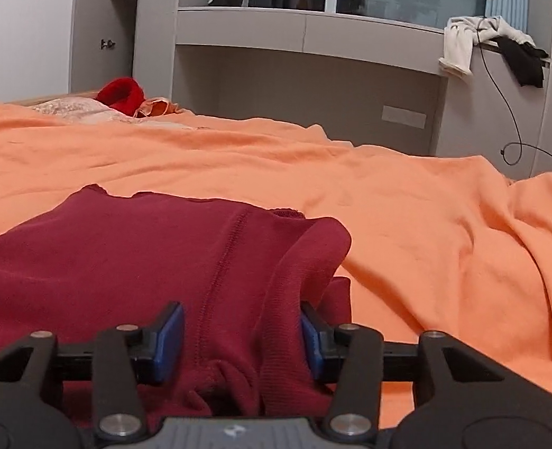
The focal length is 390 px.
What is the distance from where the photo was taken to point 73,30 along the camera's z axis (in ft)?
5.88

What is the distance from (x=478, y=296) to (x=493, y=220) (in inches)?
5.67

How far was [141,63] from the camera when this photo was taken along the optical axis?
6.456ft

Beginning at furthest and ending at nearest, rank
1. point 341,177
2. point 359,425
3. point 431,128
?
point 431,128
point 341,177
point 359,425

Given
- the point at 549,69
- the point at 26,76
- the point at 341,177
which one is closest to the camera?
the point at 341,177

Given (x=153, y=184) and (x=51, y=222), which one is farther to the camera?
(x=153, y=184)

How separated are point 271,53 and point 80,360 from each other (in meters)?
2.39

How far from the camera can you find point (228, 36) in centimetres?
178.9

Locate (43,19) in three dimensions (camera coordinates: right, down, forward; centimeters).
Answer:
(-119.8, -108.8, 158.2)

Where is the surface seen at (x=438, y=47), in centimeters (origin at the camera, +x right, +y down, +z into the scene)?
(72.8, -76.6, 149.1)

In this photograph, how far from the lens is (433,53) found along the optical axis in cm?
151.0

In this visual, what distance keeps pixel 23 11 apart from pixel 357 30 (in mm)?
1651

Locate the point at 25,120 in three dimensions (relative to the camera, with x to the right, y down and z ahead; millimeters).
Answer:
(-467, -197, 610)

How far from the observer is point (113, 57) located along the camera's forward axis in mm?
2139

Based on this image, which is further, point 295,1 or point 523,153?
point 295,1

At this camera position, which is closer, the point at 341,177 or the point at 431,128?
the point at 341,177

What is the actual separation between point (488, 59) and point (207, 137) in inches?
56.61

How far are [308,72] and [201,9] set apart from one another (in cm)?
73.6

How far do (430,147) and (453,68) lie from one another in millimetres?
615

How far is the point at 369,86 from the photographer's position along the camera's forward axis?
2.12m

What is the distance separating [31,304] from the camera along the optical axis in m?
0.15

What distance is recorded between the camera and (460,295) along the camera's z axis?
27.9 centimetres

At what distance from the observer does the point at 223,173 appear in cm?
47.1
